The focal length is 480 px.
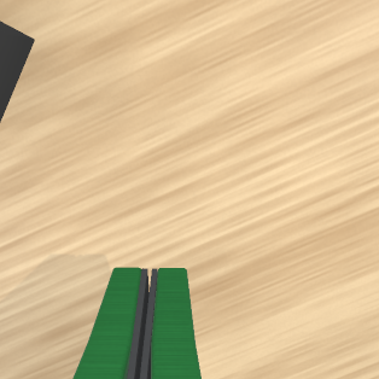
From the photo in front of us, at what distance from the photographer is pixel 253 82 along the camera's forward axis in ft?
0.461

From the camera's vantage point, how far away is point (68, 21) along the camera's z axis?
0.137 m

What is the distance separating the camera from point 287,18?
0.136 meters

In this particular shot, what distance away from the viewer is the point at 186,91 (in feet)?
0.463

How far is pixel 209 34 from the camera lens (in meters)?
0.137

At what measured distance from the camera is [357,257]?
0.153 metres

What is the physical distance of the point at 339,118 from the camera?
14.3cm

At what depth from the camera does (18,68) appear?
136 mm
